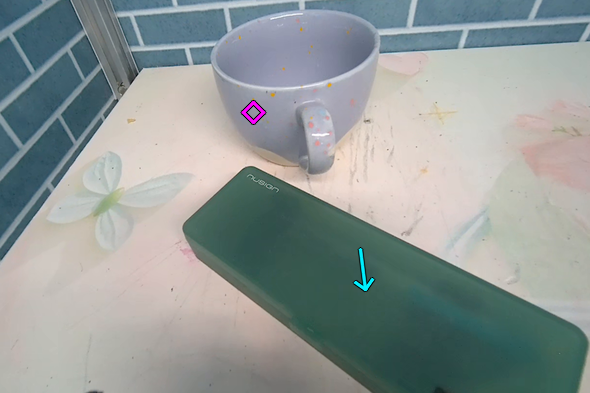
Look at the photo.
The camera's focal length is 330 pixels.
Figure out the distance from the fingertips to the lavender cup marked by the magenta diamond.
6.6 inches.
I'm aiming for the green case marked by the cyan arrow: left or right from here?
Right.
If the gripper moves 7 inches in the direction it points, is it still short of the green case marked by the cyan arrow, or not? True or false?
False.
